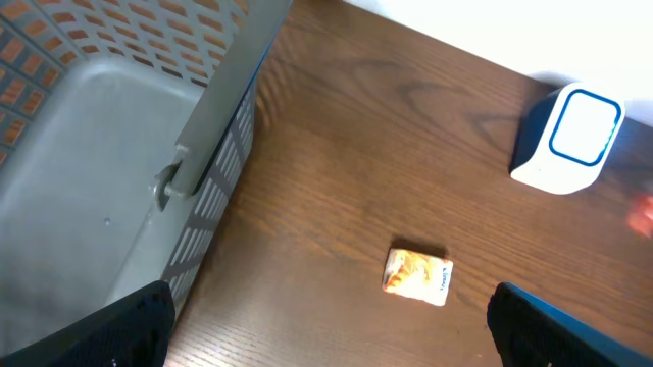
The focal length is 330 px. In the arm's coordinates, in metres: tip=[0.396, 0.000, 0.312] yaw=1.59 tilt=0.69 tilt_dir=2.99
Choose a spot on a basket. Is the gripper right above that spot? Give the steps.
Basket: at (128, 90)
Going straight down, the gripper lands at: (290, 269)
Error right in the image ≈ -0.209 m
Error up in the image ≈ 0.212 m
Image right, in the arm's axes = (cos(yaw), sin(yaw)) = (cos(1.59), sin(1.59)) = (-0.019, 1.000)
Image up, in the arm's axes = (-sin(yaw), cos(yaw)) = (-1.000, -0.019)
Move = error right · image right + error up · image up = -0.209 · (-0.019, 1.000) + 0.212 · (-1.000, -0.019) = (-0.208, -0.213) m
Target = tip + move = (0.396, 0.000) + (-0.208, -0.213) = (0.188, -0.213) m
Distance to move = √((-0.208)² + (-0.213)²) = 0.298 m
Lined up (within 0.02 m)? 0.298 ≥ 0.02, so no
